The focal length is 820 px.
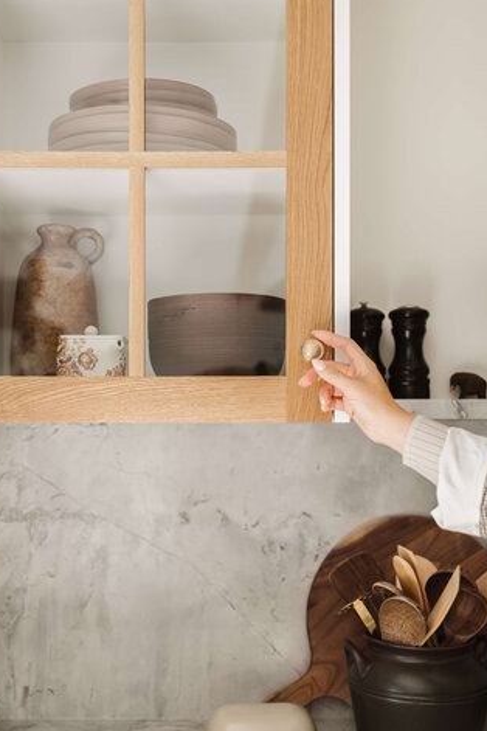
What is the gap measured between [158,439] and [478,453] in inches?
27.6

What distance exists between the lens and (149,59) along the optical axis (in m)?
1.21

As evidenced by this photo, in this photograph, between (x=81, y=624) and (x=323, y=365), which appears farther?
(x=81, y=624)

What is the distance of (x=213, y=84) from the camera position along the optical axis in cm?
122

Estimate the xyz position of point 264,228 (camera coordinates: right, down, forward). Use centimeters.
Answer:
(3, -20, 122)

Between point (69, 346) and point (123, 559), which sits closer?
point (69, 346)

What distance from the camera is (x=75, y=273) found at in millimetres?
1209

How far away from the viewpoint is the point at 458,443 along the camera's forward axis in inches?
44.6

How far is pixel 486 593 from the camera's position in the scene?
58.3 inches

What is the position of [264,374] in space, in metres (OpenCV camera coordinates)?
(0.03, 0.01, 1.21)

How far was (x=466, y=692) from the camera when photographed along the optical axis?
1.32 m

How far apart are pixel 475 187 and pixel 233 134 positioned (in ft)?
1.98

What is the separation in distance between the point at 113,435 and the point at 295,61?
784mm

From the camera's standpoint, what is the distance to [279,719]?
54.5 inches

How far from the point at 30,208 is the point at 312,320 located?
449 millimetres

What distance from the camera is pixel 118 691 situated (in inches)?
62.4

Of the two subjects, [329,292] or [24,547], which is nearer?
[329,292]

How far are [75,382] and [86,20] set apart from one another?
534mm

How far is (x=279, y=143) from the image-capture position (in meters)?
1.22

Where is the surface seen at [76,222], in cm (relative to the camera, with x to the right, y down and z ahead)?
(-25, -21, 121)

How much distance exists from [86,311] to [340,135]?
1.49 ft
